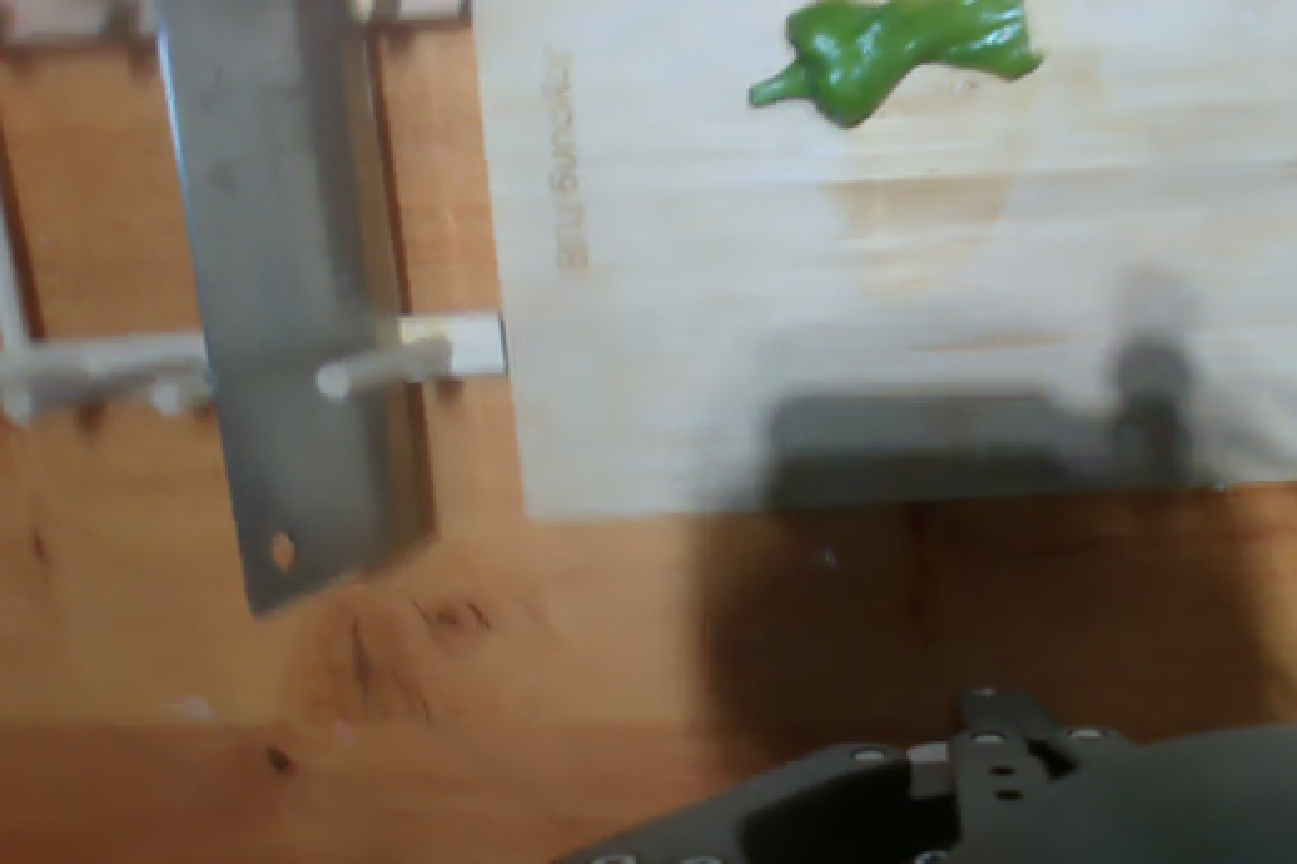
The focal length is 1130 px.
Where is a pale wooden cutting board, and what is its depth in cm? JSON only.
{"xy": [1082, 279], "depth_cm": 39.2}
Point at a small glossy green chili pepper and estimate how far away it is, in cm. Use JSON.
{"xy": [862, 41], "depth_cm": 35.6}
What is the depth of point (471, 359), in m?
0.40
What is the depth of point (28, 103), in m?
0.39
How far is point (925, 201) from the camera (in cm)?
38.5
